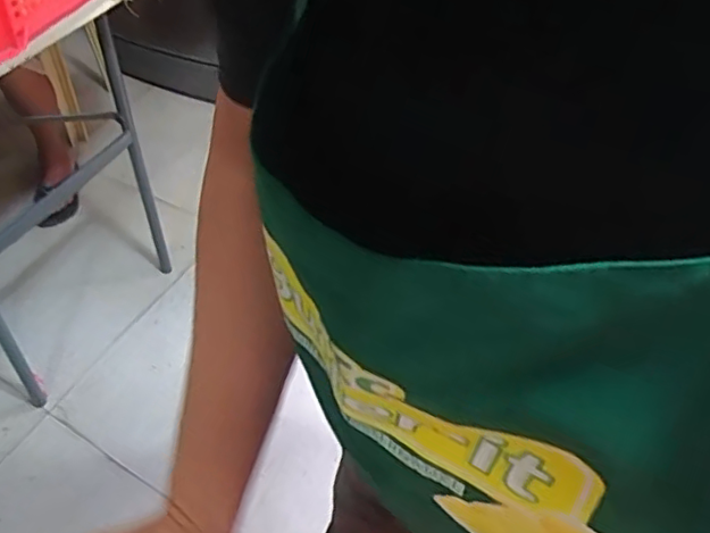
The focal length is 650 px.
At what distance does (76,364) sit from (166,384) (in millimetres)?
189

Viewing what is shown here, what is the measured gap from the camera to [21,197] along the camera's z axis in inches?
60.82

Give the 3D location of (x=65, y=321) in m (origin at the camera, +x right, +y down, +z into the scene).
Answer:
(-0.627, 0.120, 1.342)

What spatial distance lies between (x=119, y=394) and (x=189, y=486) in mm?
1018

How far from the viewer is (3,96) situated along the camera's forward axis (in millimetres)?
1373

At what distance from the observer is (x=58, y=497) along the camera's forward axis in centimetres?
113.8

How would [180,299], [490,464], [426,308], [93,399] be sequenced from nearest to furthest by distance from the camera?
[426,308], [490,464], [93,399], [180,299]

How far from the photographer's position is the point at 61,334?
4.322 ft

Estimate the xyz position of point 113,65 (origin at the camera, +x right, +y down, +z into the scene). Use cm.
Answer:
(-42.5, -35.3, 107.1)

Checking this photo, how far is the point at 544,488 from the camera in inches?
8.58

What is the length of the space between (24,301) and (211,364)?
118.8 centimetres

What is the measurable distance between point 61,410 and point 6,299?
12.37 inches

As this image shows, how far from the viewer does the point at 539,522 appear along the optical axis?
0.233 metres

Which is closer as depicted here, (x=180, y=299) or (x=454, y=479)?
(x=454, y=479)

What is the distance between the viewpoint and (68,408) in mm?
1221

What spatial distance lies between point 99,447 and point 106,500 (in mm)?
98

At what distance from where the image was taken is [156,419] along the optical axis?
1.271 m

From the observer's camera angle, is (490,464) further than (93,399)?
No

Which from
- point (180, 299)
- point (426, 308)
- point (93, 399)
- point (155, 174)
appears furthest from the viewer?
point (155, 174)

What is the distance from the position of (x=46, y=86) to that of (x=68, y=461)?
0.918 m

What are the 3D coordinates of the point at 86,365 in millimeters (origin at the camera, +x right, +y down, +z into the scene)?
(-550, 203, 1284)

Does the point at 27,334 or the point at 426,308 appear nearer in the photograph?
the point at 426,308

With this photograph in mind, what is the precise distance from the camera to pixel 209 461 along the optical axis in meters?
0.346
